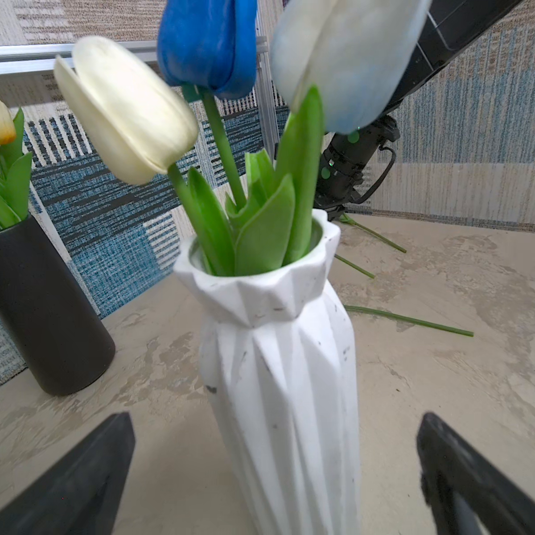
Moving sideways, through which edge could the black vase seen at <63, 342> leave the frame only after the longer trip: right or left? right
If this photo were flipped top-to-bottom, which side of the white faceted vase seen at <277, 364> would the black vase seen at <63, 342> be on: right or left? left
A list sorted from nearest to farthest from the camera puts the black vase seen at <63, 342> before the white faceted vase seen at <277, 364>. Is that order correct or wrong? wrong
